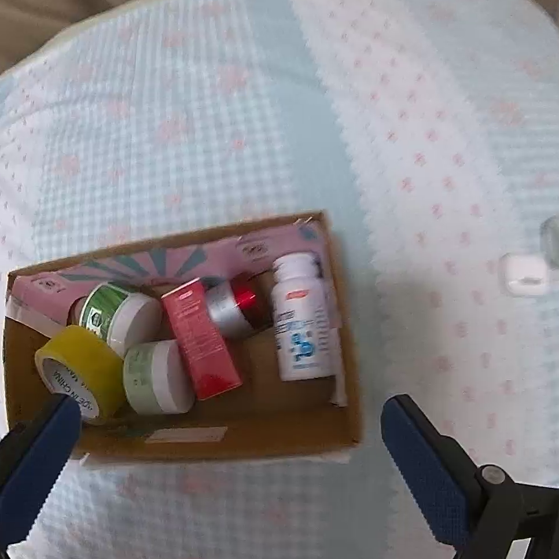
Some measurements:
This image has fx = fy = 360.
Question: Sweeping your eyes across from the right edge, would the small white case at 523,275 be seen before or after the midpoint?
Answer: before

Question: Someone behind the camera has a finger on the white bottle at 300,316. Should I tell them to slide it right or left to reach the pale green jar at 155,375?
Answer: left

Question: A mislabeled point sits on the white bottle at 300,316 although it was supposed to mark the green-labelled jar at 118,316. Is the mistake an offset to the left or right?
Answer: right

